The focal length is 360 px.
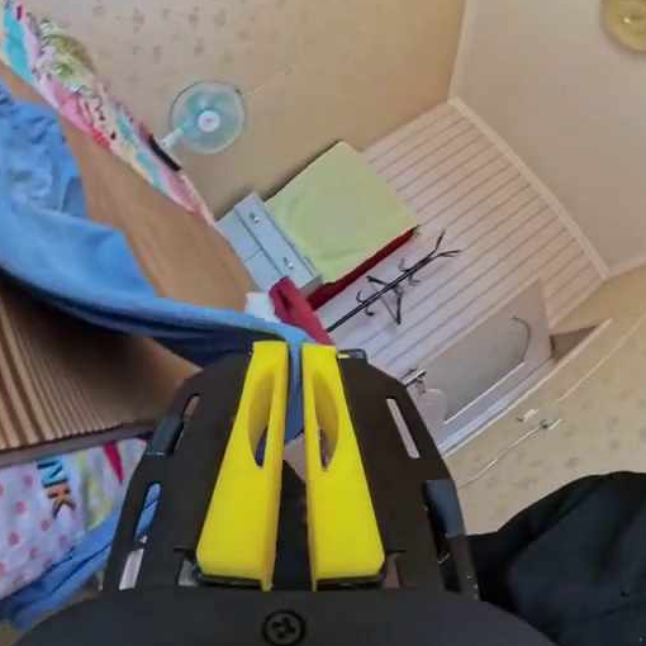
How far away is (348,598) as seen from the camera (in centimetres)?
4.7

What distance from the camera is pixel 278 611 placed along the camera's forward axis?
0.146 ft

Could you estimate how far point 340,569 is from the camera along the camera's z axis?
0.057 meters

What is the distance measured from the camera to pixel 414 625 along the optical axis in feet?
0.140

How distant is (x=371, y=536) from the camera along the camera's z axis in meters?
0.063

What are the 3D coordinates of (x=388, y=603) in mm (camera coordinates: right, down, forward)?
(11, 44, 46)

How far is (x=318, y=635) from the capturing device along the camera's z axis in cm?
4.1

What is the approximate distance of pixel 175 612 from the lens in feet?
0.137

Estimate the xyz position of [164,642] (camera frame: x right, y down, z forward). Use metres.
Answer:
(-0.024, 0.048, 0.037)

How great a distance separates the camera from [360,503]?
7.0 centimetres

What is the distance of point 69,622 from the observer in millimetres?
36
